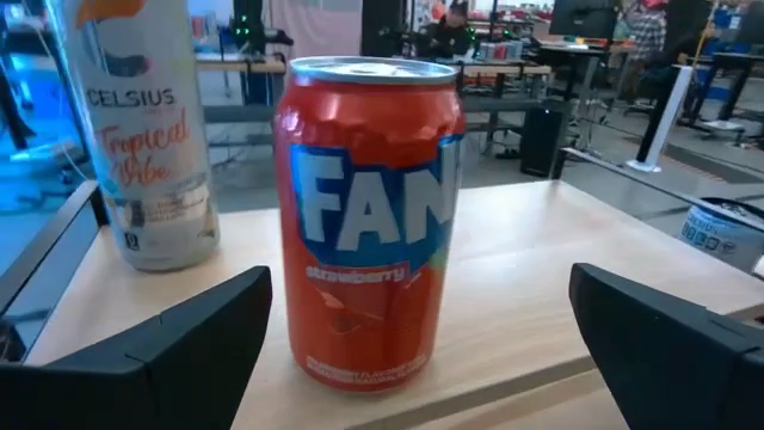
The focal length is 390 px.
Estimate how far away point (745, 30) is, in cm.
461.2
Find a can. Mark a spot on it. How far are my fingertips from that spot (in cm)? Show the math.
Where the fingertips would meet: at (420, 286), depth: about 11.0 cm
Can: at (370, 118), depth: about 10.9 cm
Ahead = object depth - fingertip depth = 10.9 - 11.0 = -0.1 cm
Right of the fingertips: about -1.4 cm
Down from the fingertips: about -4.7 cm
Distance = sqrt(ahead^2 + right^2 + down^2) = sqrt((-0.1)^2 + (-1.4)^2 + (-4.7)^2) = 4.9 cm
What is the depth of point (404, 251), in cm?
12.7
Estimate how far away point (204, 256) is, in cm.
23.6
